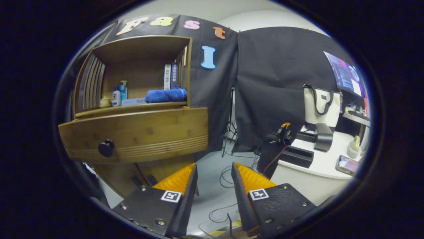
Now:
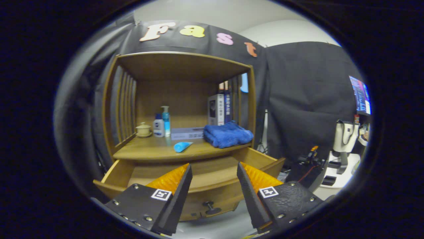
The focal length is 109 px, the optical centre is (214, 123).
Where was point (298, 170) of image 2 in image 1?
[269, 150]
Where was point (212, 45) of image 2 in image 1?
[177, 30]
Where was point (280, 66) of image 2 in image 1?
[249, 46]
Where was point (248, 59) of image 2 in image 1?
[215, 40]
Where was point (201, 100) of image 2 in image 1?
[158, 75]
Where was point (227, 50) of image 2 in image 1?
[192, 33]
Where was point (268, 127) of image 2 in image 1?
[236, 105]
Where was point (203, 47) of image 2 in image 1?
[167, 33]
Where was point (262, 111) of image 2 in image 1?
[228, 88]
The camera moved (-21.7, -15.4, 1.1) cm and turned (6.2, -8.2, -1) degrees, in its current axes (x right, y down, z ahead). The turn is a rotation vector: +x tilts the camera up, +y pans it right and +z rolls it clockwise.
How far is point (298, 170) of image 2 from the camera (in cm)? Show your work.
Match in image 1: (269, 150)
Lens distortion: too large to triangulate
Estimated depth ~ 70.9 cm
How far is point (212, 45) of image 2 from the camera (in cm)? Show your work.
Match in image 1: (177, 30)
Lens distortion: too large to triangulate
Estimated depth ~ 68.2 cm
